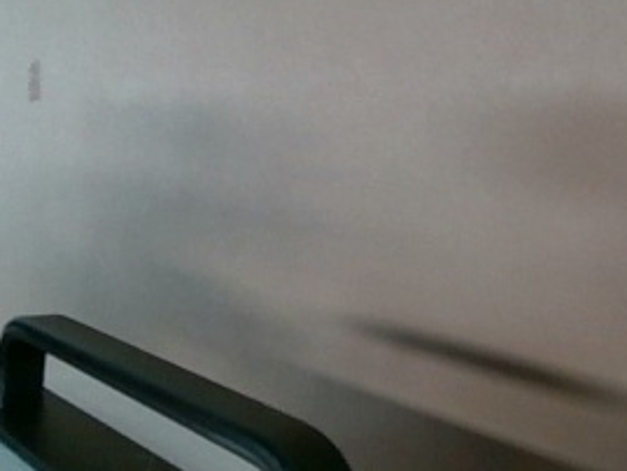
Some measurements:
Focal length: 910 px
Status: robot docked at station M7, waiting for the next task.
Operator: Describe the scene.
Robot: A plain, pale grey surface fills most of the view, with soft shadows and blurry reflections across it. A black bar-shaped piece with an open gap rises at the lower left. There is also a small dark mark near the upper left.
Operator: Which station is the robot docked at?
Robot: The robot is docked at station M7.
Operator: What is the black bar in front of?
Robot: A pale grey surface
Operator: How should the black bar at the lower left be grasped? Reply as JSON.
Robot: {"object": "black bar", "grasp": "close the fingers around the long bar, using the open gap behind it", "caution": "avoid scraping the pale surface"}
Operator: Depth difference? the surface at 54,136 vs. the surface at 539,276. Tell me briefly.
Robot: In this image, the surface at 54,136 is behind the surface at 539,276 by roughly 36.3 cm.
